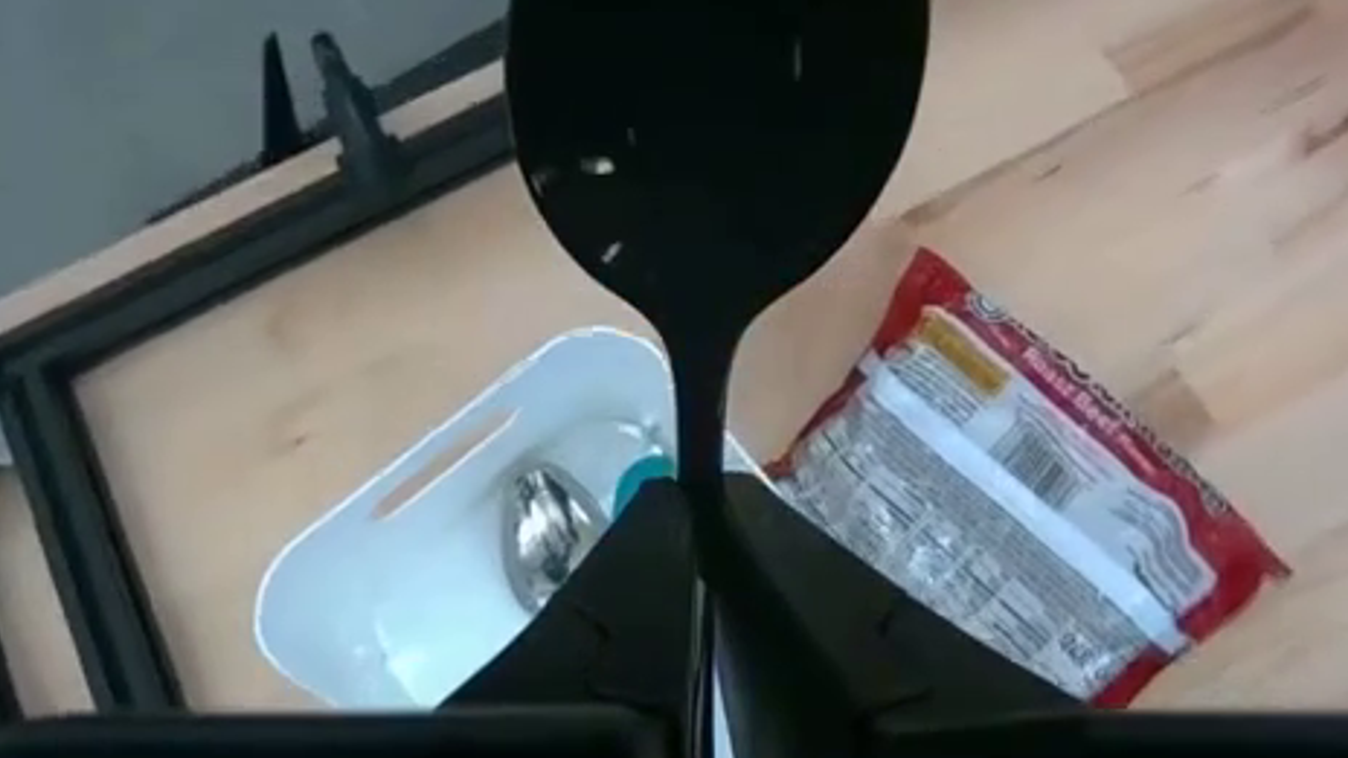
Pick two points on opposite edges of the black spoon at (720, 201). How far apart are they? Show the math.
Actual span ≈ 3.5 cm
Opposite edges: (536, 201), (873, 201)
Apparent span = 873 - 536 = 337 px
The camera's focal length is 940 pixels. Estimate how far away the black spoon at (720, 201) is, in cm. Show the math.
Depth = focal length * actual span / apparent span = 940 * 3.5 / 337 = 9.8 cm
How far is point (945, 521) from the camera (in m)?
0.298
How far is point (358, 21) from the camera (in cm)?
143.3
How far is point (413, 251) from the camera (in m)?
0.376
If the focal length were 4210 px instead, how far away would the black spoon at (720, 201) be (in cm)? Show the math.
Depth = focal length * actual span / apparent span = 4210 * 3.5 / 337 = 43.7 cm
